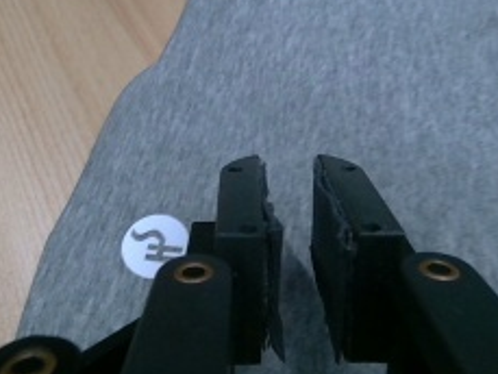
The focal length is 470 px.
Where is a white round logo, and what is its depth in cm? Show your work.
Location: (157, 235)
Endpoints: (127, 263), (180, 222)
Size in the image = √((180 - 127)² + (263 - 222)²) = 67 px
True size ≈ 1.4 cm
Depth = focal length × true size / size in the image = 470 × 1.4 / 67 = 9.8 cm
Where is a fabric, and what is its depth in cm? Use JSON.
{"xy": [457, 44], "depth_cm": 14.9}
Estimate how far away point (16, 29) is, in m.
0.175
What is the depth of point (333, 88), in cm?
13.9
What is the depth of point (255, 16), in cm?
16.4
